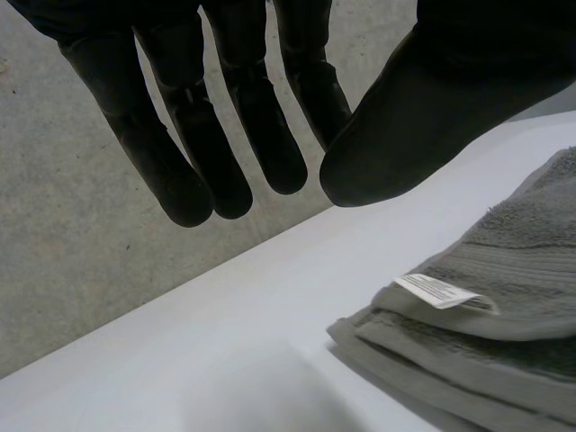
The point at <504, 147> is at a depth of 697mm.
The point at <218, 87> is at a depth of 620mm.
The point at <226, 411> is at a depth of 281mm.
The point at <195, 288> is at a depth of 573mm.
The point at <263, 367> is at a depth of 317mm.
